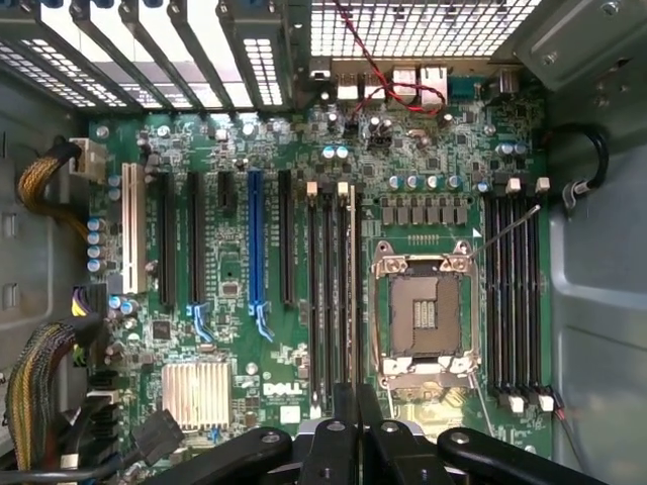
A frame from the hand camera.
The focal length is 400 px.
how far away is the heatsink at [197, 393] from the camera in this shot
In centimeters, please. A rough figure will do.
Approximately 27 cm
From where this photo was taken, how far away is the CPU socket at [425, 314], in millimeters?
Approximately 278 mm
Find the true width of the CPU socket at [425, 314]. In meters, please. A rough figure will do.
Approximately 0.08 m
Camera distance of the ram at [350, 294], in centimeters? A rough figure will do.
Approximately 28 cm
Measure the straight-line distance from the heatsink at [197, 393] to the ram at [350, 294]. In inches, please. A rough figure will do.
Approximately 5 in
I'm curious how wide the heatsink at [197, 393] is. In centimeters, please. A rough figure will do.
Approximately 5 cm
